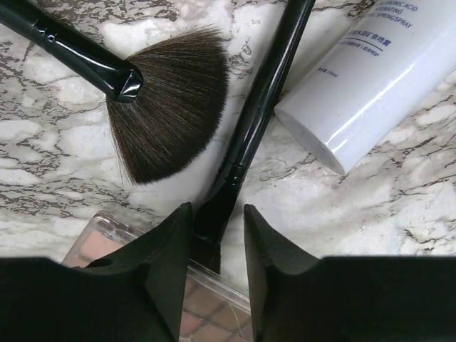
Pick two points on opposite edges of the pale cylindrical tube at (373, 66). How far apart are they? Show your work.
Real size ≈ 4.1 cm
Opposite edges: (343, 35), (412, 107)
Size in the image = √((412 - 343)² + (107 - 35)²) = 100 px
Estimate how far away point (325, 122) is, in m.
0.107
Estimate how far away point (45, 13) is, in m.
0.113
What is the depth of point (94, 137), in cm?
13.6
